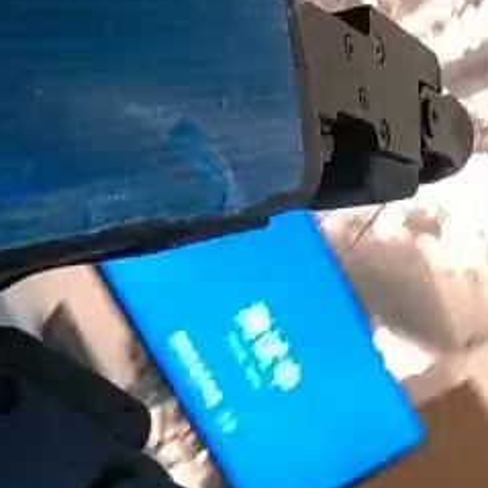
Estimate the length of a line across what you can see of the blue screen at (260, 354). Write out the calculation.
True size ≈ 33.2 cm
Opposite edges: (179, 403), (356, 298)
Size in pixels = √((356 − 179)² + (403 − 298)²) = 206 px
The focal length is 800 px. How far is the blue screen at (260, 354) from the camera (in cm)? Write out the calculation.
Depth = focal length × true size ÷ size in pixels = 800 × 33.2 ÷ 206 = 128.9 cm
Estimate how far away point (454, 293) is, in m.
5.648
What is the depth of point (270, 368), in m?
1.295
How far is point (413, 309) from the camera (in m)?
5.658
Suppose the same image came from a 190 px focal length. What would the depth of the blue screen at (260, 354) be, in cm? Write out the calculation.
Depth = focal length × true size ÷ size in pixels = 190 × 33.2 ÷ 206 = 30.6 cm
